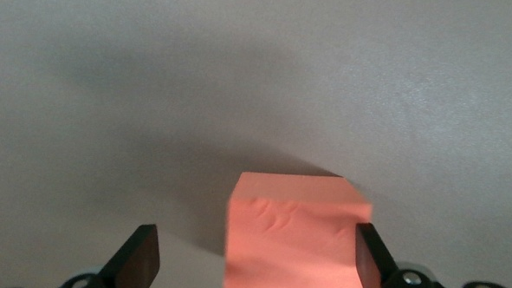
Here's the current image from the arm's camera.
[request] To center the gripper on the pink block, go left or right?
[reply] Right.
[request] What's the camera depth reading for the pink block? Roughly is fine. Don't use digits.
[reply] Fifteen centimetres.
